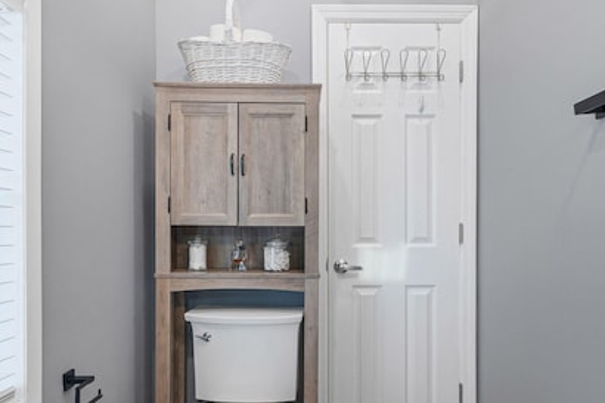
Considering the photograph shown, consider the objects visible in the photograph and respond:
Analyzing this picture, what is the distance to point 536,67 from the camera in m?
1.71

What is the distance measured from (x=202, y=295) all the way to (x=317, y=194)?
30.5 inches

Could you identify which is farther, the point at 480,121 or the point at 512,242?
the point at 480,121

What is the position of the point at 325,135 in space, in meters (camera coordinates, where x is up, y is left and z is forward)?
(0.31, -0.11, 2.30)

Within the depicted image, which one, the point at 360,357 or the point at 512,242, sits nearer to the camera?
the point at 512,242

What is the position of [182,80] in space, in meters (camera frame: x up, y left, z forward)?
(0.58, 0.58, 2.37)

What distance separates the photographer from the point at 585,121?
1378mm

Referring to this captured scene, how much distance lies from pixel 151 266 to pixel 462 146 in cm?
158

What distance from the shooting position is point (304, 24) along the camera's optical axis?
235cm

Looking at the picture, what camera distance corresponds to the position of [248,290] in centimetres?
223

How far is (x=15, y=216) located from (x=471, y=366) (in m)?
1.98

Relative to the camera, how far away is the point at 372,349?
88.5 inches

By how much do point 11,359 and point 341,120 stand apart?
5.43 feet

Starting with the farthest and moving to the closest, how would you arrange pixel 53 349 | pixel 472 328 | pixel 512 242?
pixel 472 328
pixel 512 242
pixel 53 349

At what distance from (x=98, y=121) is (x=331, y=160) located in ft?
3.43

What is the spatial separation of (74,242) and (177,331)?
0.81 m

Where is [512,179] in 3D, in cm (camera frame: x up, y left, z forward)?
(9, -84, 188)

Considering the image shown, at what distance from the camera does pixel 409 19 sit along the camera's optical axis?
2.33 m

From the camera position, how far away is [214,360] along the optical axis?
77.7 inches

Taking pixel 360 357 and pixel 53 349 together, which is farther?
pixel 360 357

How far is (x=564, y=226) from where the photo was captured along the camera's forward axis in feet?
4.81

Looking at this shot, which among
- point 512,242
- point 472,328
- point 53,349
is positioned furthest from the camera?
point 472,328

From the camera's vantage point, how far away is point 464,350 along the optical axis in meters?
2.22
